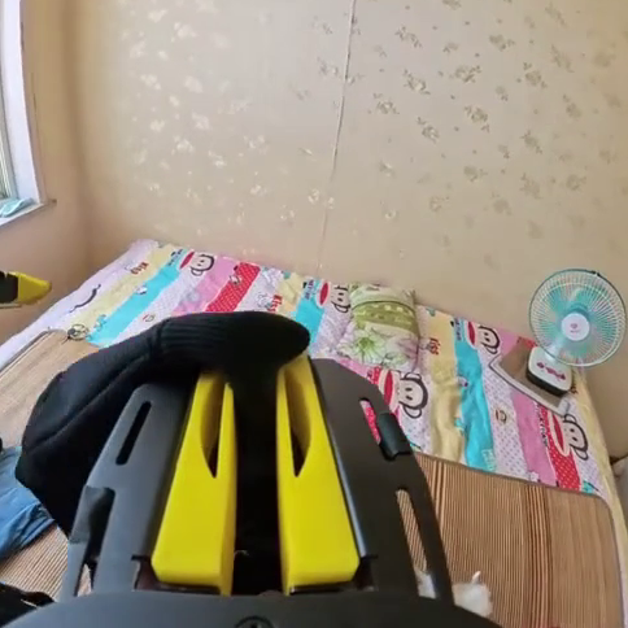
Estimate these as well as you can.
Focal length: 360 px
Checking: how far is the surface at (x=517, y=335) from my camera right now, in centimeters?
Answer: approximately 162.4 cm
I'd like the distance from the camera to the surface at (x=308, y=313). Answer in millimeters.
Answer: approximately 1481 mm
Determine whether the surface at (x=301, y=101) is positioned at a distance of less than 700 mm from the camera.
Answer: no
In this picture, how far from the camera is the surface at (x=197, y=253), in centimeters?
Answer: approximately 178.3 cm
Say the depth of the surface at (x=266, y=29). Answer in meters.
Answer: approximately 1.249 m
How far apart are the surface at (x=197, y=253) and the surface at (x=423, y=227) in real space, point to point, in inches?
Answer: approximately 42.9 in
